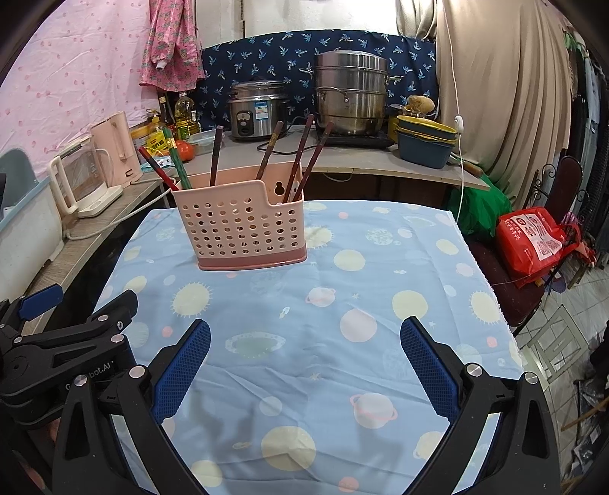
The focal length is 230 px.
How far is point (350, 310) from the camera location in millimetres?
303

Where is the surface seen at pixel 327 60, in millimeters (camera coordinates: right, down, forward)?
(74, -663, 595)

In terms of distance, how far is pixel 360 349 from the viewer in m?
0.258

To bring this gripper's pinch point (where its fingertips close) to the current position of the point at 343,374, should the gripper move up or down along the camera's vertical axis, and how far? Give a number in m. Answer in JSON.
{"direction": "down", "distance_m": 0.095}

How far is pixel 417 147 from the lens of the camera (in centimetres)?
63.5

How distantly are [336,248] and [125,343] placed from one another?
35.3 centimetres

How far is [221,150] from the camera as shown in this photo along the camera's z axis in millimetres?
815

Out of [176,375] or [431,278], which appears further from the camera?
[431,278]

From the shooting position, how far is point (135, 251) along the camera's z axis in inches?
16.50

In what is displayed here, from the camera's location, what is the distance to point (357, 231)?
1.423 feet

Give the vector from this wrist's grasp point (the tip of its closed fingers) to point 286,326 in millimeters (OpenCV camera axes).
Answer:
(-26, 52, 159)

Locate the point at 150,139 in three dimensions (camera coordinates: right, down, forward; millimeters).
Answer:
(-636, -474, 720)

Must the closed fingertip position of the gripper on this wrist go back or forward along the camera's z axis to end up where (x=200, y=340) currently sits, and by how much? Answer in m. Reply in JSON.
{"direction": "back", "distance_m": 0.045}

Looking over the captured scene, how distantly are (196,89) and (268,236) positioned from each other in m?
1.168

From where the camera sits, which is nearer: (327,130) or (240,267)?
(327,130)

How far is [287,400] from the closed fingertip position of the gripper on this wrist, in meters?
0.146

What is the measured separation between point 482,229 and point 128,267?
1144 mm

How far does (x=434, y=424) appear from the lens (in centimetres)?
17.6

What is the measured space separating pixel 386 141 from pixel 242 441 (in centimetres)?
90.8

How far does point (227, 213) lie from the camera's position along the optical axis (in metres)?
0.307

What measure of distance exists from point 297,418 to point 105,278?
2.201 ft

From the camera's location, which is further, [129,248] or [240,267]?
[129,248]

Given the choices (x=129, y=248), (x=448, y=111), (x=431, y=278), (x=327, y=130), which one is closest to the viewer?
(x=327, y=130)

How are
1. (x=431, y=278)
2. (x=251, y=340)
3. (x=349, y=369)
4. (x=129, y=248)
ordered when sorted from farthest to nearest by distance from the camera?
(x=129, y=248) → (x=431, y=278) → (x=251, y=340) → (x=349, y=369)

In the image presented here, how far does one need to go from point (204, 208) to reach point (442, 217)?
498mm

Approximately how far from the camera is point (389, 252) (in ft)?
1.269

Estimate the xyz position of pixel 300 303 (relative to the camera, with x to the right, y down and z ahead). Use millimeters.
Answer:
(-8, 64, 316)
